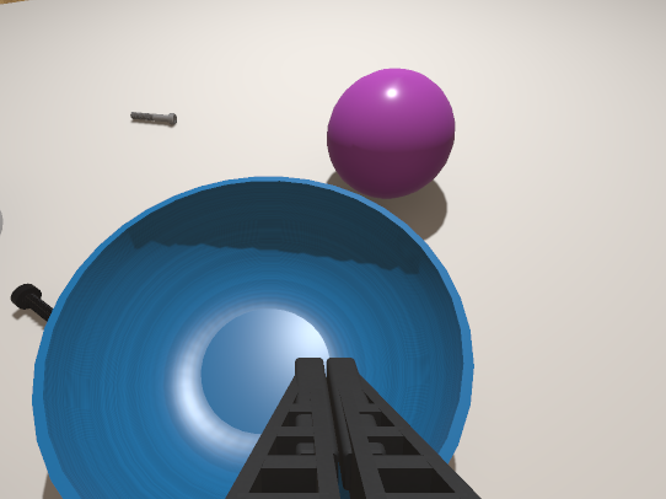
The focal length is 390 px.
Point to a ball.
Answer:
(391, 133)

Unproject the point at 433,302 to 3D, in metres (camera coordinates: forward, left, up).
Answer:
(0.144, -0.035, -0.020)

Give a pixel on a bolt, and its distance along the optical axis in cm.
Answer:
[31, 300], 16.3 cm

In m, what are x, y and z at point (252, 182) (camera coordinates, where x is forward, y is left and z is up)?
(0.165, 0.036, 0.029)

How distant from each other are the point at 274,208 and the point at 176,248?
4.7 centimetres

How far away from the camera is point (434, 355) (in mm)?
138

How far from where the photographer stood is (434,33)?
0.38 metres

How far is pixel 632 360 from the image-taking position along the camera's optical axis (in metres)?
0.18

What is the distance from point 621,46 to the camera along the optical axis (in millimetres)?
372

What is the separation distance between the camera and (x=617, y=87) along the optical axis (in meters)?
0.32

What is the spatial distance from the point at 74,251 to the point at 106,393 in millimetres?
101

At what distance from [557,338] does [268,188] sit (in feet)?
0.47

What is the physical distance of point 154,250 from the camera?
0.515 ft

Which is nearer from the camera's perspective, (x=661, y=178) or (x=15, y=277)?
(x=15, y=277)

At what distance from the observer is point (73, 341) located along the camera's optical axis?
0.12 metres

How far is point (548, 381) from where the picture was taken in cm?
16.8

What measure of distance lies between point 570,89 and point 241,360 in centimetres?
32.3

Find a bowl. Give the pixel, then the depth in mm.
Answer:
(224, 345), 162 mm
